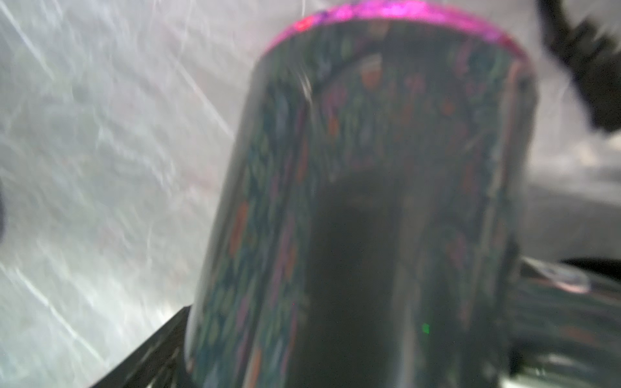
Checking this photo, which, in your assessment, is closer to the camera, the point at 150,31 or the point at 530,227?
the point at 530,227

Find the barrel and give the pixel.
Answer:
[369, 167]

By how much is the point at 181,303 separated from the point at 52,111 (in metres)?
0.140

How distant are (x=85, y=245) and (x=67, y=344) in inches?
2.29

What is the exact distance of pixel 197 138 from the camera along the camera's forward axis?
0.398 ft

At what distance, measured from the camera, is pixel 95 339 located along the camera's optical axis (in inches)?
5.07

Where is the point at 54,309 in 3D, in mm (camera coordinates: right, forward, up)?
(-152, 134, -66)

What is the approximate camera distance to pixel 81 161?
0.133 meters

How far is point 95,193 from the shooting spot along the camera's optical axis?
131 millimetres

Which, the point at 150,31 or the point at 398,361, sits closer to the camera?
the point at 398,361

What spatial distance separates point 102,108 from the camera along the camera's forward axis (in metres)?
0.131

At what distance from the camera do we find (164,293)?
4.83 inches

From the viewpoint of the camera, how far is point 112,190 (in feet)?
0.424

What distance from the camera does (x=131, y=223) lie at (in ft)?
0.416

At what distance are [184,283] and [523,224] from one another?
169mm

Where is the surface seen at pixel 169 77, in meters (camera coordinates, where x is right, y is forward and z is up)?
(-0.075, 0.125, 0.064)
